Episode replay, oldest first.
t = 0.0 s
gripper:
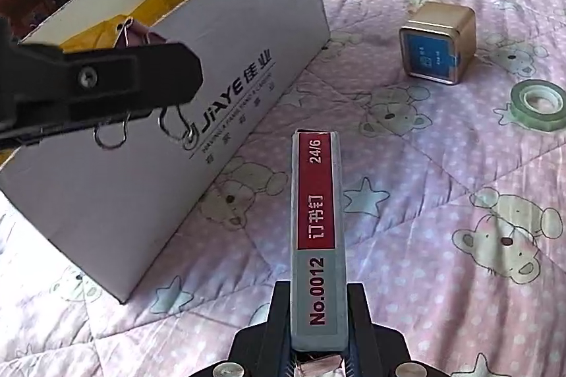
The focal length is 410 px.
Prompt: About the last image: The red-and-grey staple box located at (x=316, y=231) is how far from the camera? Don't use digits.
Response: One hundred eight millimetres.

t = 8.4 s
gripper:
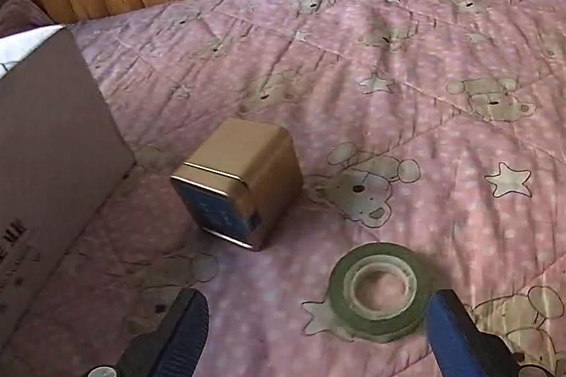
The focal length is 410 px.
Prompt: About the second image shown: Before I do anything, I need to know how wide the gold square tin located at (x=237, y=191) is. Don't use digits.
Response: Fifty-nine millimetres.

